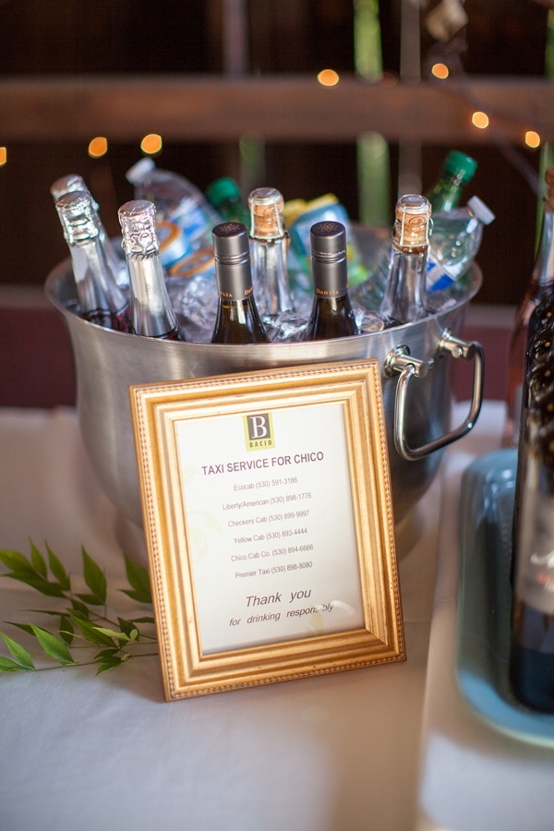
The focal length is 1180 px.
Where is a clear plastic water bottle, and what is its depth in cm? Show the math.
Pixel: (175, 202)
Edges: (136, 163), (210, 237)
Span in the image = sqrt((210 - 136)**2 + (237 - 163)**2) = 105 px
Real span ~ 11.0 cm
Depth = focal length * real span / span in the image = 1180 * 11.0 / 105 = 123.6 cm
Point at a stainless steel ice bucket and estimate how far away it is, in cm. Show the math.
Pixel: (171, 359)
Edges: (78, 381), (481, 389)
Span in the image = sqrt((481 - 78)**2 + (389 - 381)**2) = 403 px
Real span ~ 33.3 cm
Depth = focal length * real span / span in the image = 1180 * 33.3 / 403 = 97.5 cm
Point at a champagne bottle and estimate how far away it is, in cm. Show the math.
Pixel: (146, 273)
Edges: (133, 199), (157, 336)
Span in the image = sqrt((157 - 133)**2 + (336 - 199)**2) = 139 px
Real span ~ 11.4 cm
Depth = focal length * real span / span in the image = 1180 * 11.4 / 139 = 96.8 cm
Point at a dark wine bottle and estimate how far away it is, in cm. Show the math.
Pixel: (234, 288)
Edges: (228, 222), (241, 343)
Span in the image = sqrt((241 - 228)**2 + (343 - 222)**2) = 122 px
Real span ~ 9.6 cm
Depth = focal length * real span / span in the image = 1180 * 9.6 / 122 = 92.9 cm
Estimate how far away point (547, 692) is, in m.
0.837
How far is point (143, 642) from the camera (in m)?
0.976
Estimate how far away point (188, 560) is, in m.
0.913
